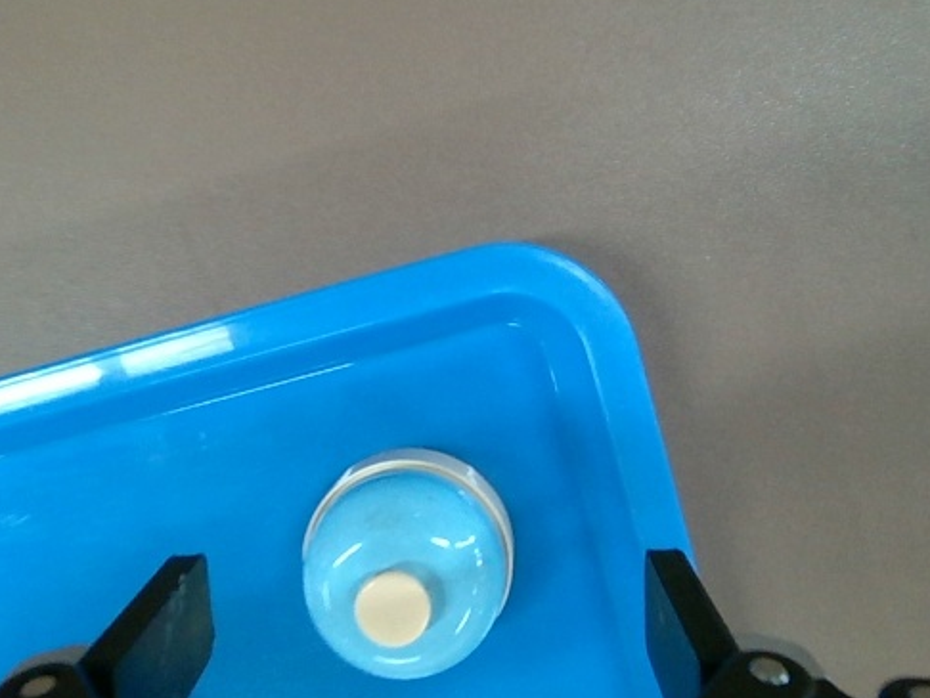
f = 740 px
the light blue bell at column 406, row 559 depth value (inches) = 7.8
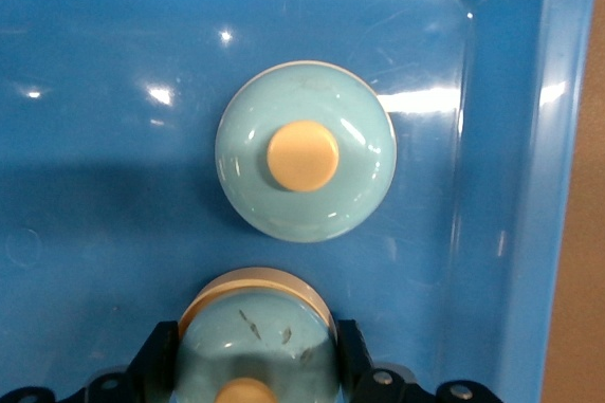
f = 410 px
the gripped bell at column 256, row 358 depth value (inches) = 5.0
